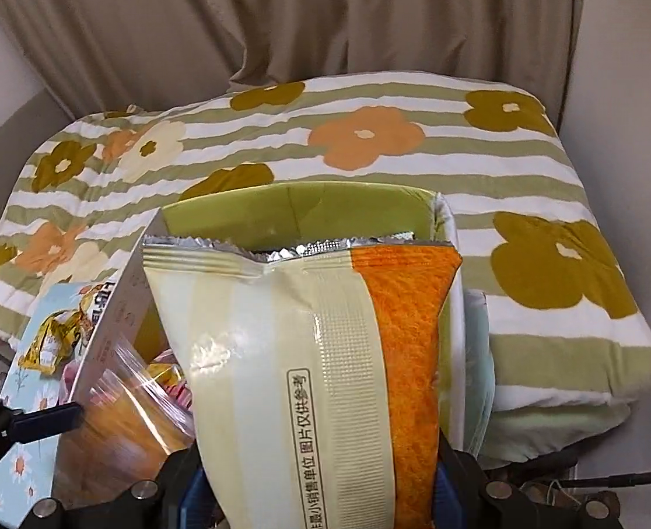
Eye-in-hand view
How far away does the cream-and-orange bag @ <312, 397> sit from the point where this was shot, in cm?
7.4 cm
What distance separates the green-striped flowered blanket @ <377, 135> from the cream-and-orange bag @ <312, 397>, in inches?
34.6 in
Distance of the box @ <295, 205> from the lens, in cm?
30.6 cm
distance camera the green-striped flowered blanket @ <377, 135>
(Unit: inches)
34.0 in
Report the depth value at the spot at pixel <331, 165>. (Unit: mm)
824 mm
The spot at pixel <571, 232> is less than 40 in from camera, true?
Yes
